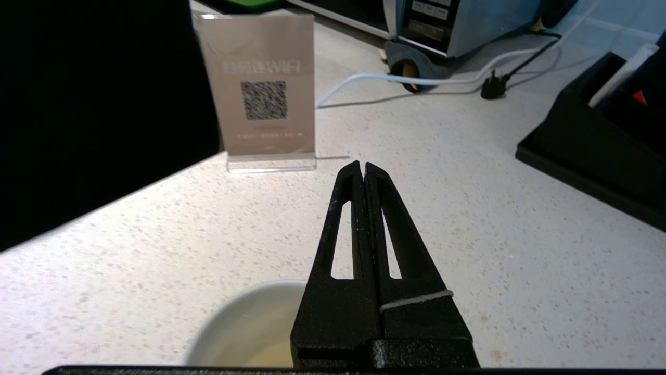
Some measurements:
The surface at (591, 352) lies at roughly 250 mm from the camera.
Between the surface at (373, 111) and the surface at (329, 162), the distance is 129 mm.
The surface at (444, 112) lies at roughly 475 mm from the camera.
Relative to the camera, the surface at (302, 186) sits at a depth of 357 mm.
From the viewpoint of this photo, the surface at (373, 111) is 470 mm away.
The camera depth at the surface at (489, 78) is 500 mm.
